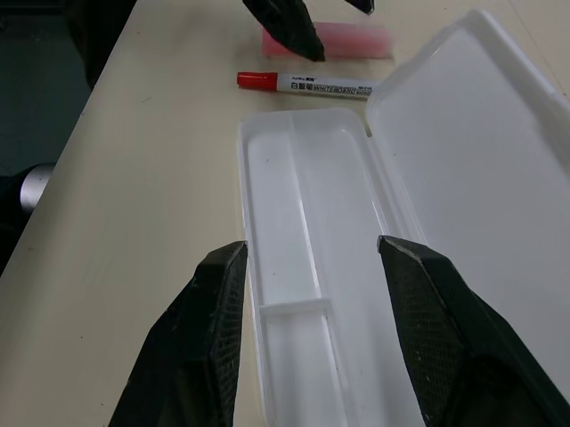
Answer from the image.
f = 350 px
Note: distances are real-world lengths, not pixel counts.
Pixel [294, 213] lies at a distance from pixel [456, 385] of about 159 mm.
Seen from the camera, pixel [285, 314] lies at a depth of 183 mm.
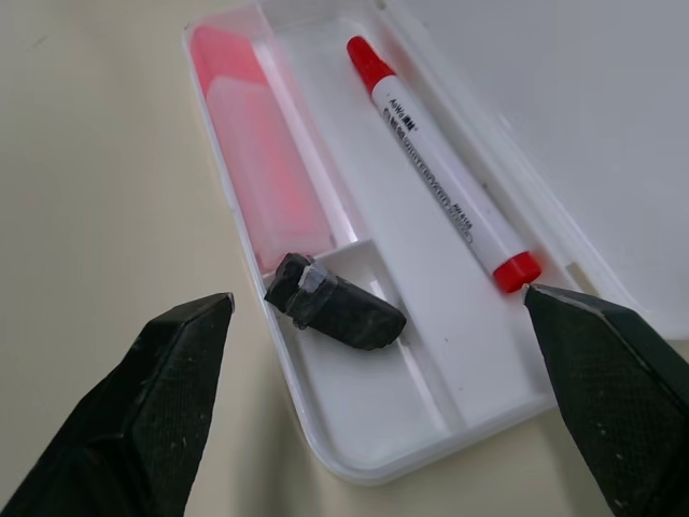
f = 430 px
Pixel [375, 283] lies at a distance from pixel [491, 375] of about 45 mm.
Seen from the camera, pixel [375, 283] lies at a depth of 142 mm.
